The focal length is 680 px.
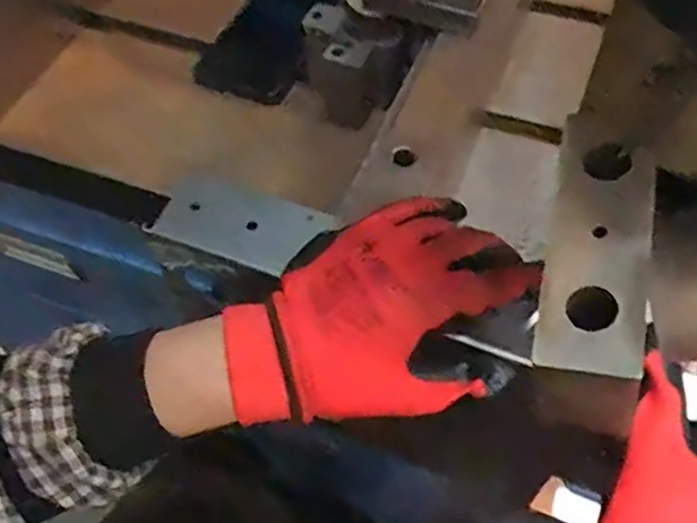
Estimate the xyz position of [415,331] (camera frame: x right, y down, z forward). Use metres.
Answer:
(0.029, 0.030, 0.290)

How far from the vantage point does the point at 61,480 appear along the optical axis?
0.31 metres

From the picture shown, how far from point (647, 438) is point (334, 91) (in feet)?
1.04

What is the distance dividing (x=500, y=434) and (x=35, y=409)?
0.69 metres

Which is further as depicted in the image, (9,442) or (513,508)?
(513,508)

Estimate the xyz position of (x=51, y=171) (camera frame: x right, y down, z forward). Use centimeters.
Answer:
(-21.2, -6.4, 48.7)

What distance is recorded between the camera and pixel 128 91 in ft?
1.66

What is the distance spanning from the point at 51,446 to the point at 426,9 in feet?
1.07

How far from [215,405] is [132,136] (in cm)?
33.5

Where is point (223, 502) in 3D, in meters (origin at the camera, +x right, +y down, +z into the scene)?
(-0.107, 0.206, 0.587)

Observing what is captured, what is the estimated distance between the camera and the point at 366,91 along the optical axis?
482 millimetres

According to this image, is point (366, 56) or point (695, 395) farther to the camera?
point (366, 56)

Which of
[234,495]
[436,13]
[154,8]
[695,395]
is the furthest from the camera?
[234,495]

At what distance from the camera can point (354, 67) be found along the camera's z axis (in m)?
0.48

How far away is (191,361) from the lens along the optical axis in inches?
11.76

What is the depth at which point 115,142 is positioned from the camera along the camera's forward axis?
1.885 feet

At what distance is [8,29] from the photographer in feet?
1.55

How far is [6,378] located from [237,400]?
0.344 feet

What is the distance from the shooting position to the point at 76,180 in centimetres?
48.3

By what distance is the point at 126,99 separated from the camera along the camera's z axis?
1.685ft

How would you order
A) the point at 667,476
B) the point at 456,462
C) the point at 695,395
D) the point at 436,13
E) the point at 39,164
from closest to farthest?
the point at 667,476
the point at 695,395
the point at 436,13
the point at 39,164
the point at 456,462

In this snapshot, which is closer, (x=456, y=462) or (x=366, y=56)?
(x=366, y=56)

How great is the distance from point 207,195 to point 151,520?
0.27 metres
